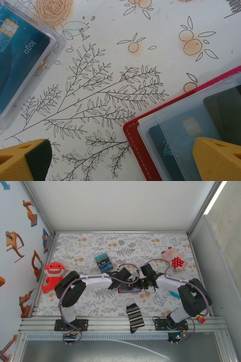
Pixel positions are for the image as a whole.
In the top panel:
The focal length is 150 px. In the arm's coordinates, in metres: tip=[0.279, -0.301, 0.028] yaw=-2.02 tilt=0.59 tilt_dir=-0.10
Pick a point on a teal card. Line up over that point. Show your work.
Teal card: at (19, 56)
Spot straight below the gripper: (127, 140)
Offset right in the image ≈ -0.085 m
Offset up in the image ≈ 0.067 m
Image right, in the arm's axes = (cos(yaw), sin(yaw)) = (cos(-2.02), sin(-2.02)) = (-0.434, -0.901)
Image up, in the arm's axes = (-sin(yaw), cos(yaw)) = (0.901, -0.434)
Move = offset right × image right + offset up × image up = -0.085 × (-0.434, -0.901) + 0.067 × (0.901, -0.434) = (0.097, 0.048) m
New position = tip + move = (0.279, -0.301) + (0.097, 0.048) = (0.376, -0.253) m
Distance to move = √(0.097² + 0.048²) = 0.108 m
Lined up to begin with (within 0.02 m)? 0.108 ≥ 0.02, so no
